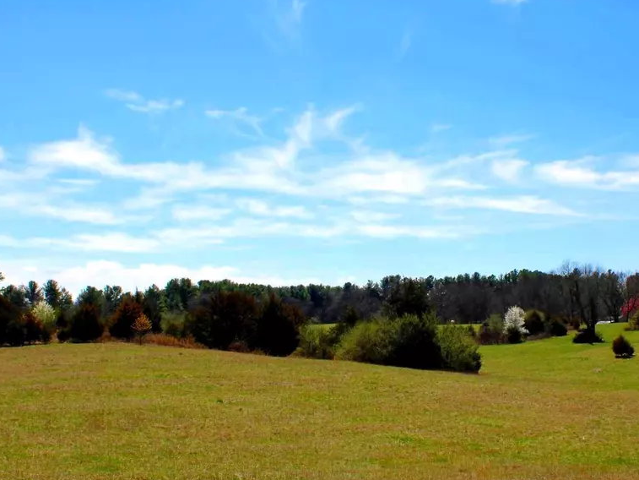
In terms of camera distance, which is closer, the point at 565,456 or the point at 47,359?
the point at 565,456

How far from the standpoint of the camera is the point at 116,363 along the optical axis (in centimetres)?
3555

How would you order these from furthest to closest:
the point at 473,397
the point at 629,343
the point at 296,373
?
the point at 629,343, the point at 296,373, the point at 473,397

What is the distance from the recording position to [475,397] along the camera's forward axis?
96.2 ft

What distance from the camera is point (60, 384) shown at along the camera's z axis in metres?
28.9

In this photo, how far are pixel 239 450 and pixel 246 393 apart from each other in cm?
997

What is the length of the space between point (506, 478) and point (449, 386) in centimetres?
1836

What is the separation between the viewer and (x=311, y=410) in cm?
2527

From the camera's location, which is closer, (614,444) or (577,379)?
(614,444)

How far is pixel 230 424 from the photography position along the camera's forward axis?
72.8ft

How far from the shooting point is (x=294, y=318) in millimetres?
52906

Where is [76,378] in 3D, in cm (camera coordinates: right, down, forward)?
(-990, 569, 3062)

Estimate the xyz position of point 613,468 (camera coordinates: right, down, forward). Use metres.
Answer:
(6.96, 5.43, 16.39)

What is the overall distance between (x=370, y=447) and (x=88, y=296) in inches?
2257

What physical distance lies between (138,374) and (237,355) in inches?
457

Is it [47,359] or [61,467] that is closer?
[61,467]

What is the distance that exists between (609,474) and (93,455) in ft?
38.7

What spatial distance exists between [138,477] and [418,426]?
10396mm

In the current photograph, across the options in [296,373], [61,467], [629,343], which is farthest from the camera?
[629,343]

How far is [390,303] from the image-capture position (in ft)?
171

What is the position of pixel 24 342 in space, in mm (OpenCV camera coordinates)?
(-20360, 7189, 52353)

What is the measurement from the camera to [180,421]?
22413 millimetres

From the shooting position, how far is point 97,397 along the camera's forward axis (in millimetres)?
26012
